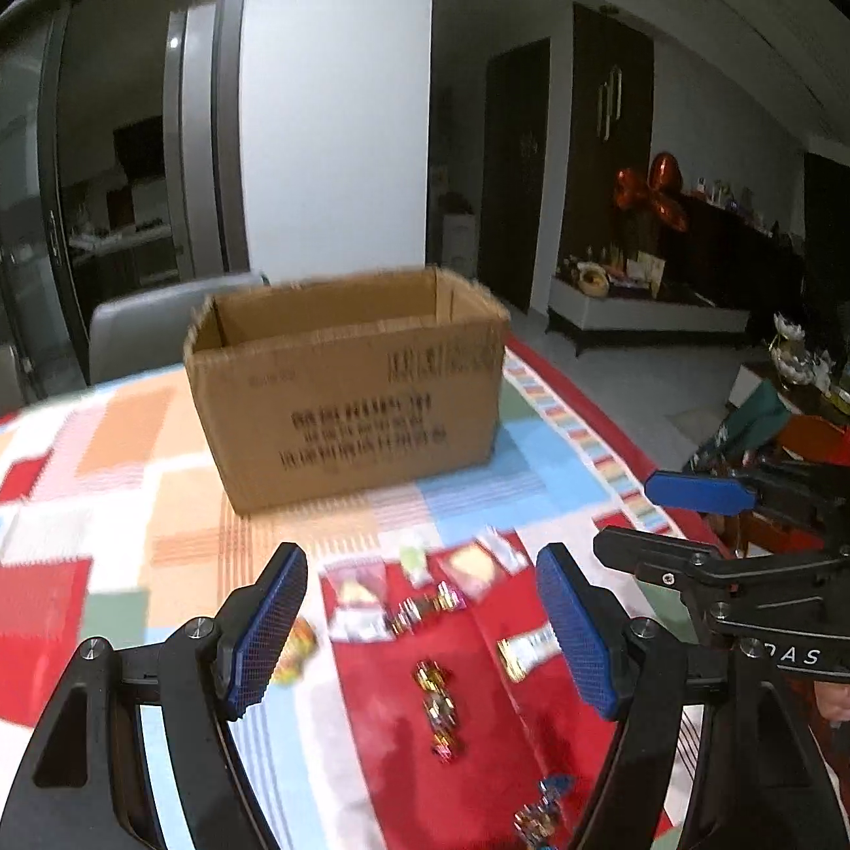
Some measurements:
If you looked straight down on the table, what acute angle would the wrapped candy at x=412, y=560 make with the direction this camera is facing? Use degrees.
11
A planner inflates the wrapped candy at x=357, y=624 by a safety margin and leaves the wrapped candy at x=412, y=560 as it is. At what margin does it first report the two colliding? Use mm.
30
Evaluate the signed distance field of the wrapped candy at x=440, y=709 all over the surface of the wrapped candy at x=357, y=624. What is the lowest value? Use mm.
30
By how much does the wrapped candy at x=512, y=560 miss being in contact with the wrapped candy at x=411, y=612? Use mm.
45
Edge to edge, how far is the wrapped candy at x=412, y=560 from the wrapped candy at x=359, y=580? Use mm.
13
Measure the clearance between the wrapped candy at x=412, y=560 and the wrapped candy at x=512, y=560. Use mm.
41
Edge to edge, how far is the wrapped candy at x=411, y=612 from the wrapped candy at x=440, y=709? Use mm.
27
